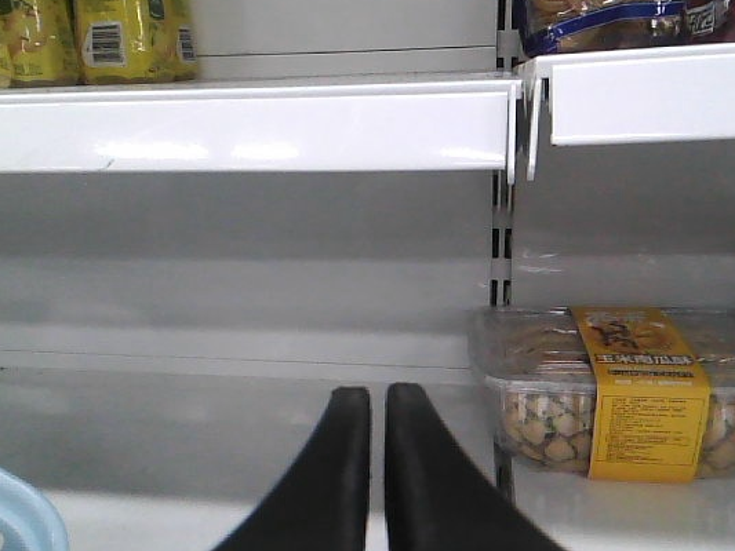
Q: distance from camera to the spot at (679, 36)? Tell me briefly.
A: Approximately 44.1 cm.
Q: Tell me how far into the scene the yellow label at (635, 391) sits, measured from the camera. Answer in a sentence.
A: That's 46.6 cm.
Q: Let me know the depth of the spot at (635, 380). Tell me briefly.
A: 46.7 cm.
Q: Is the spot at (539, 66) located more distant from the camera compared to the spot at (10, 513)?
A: no
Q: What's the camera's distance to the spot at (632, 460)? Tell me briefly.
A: Somewhere near 49.2 cm.
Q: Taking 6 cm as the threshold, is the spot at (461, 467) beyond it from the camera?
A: yes
